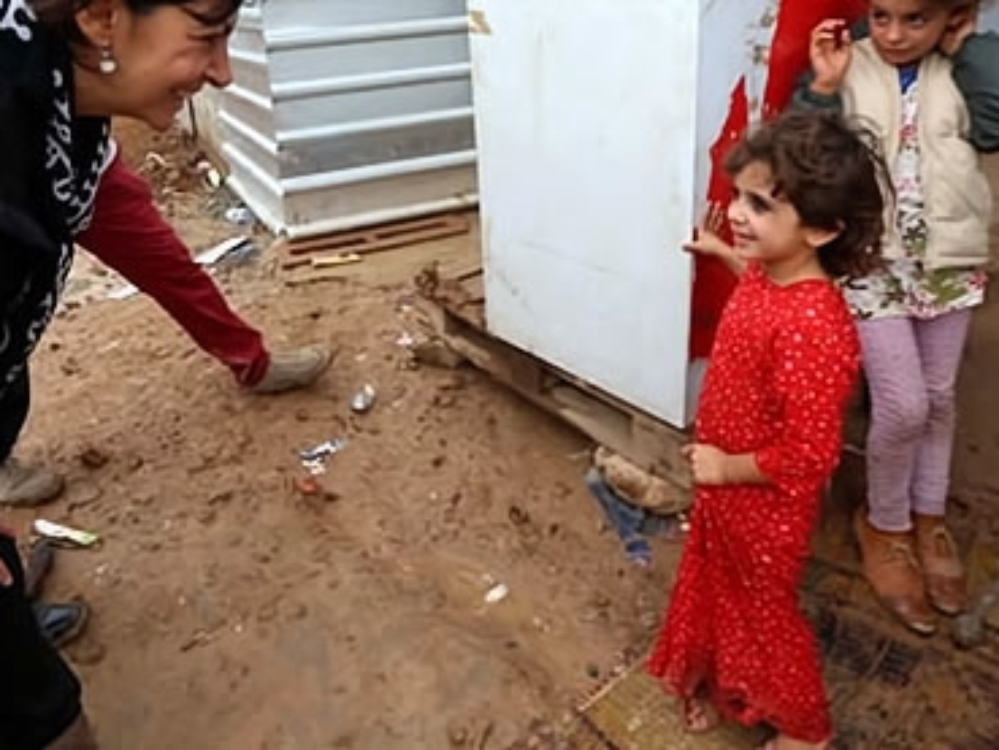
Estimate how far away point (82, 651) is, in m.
1.935
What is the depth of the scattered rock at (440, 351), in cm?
279.3
